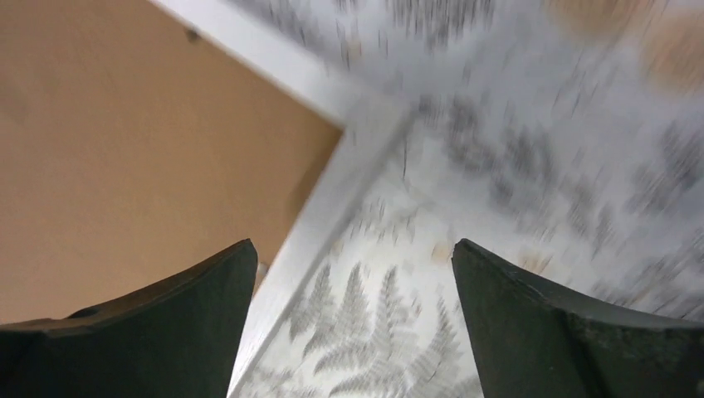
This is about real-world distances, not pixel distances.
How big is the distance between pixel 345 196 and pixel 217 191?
2.74 inches

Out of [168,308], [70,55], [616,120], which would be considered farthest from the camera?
[70,55]

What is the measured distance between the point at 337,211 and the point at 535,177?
0.304 ft

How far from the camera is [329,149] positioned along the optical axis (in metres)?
0.17

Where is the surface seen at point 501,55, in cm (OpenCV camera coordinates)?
(6.2, -6.2, 15.0)

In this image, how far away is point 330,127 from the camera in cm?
16.1

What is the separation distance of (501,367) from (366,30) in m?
0.15

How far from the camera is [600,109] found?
14.5 cm

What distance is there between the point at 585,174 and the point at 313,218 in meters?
0.12

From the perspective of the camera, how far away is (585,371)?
6.2cm

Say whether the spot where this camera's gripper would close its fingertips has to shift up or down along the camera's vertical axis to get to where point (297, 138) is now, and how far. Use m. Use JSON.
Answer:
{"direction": "up", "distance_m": 0.049}

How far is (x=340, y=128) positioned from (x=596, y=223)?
120mm

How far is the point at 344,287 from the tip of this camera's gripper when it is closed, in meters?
0.06

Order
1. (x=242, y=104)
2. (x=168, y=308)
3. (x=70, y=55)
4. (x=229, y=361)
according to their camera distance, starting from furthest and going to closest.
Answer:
(x=70, y=55)
(x=242, y=104)
(x=229, y=361)
(x=168, y=308)

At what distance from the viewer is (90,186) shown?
21.6 cm

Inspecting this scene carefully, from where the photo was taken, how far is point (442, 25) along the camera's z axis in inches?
6.07

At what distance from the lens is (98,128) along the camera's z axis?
0.20 metres

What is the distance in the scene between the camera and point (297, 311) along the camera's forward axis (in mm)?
218

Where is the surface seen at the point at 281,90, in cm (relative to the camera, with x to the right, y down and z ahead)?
(-3.3, -5.1, 16.2)

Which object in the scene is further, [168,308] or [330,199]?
[330,199]

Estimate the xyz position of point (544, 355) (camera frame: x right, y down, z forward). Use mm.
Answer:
(40, 33, 76)

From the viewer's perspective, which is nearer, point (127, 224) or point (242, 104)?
point (242, 104)

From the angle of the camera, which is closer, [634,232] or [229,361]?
[229,361]

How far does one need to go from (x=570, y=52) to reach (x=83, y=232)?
287 mm

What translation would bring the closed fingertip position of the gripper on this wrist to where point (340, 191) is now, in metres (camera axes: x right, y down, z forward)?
(-0.006, -0.024, 0.027)

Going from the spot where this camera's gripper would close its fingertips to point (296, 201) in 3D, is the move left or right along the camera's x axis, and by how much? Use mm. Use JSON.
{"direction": "left", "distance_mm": 28}

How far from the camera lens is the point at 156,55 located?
178mm
